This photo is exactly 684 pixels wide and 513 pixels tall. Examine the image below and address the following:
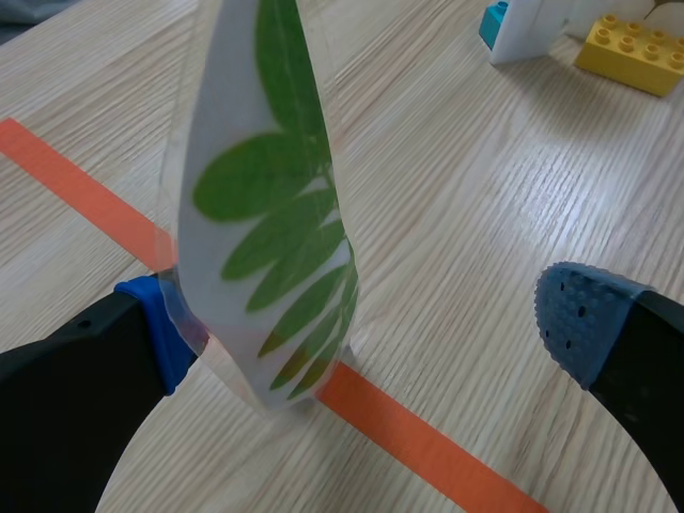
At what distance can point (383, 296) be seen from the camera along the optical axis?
0.692 ft

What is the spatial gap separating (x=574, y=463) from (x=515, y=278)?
0.088 metres

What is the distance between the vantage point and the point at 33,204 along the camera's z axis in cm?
22.9

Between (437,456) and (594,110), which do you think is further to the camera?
(594,110)

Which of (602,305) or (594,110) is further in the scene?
(594,110)

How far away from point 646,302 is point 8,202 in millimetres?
288

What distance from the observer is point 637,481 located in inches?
6.95

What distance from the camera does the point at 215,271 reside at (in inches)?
3.03

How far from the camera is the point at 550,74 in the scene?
293 millimetres

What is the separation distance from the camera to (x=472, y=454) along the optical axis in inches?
7.04

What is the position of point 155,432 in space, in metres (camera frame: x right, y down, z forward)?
(-0.081, 0.072, 0.179)

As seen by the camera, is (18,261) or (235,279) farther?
(18,261)

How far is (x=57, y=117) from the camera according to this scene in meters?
0.258

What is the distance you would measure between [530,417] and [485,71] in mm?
229

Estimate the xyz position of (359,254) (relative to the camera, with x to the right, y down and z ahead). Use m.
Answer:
(0.007, -0.005, 0.221)

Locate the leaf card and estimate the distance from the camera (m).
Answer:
[267, 214], 0.080 m

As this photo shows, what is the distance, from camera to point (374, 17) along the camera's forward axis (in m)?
0.312

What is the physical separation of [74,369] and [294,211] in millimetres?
48
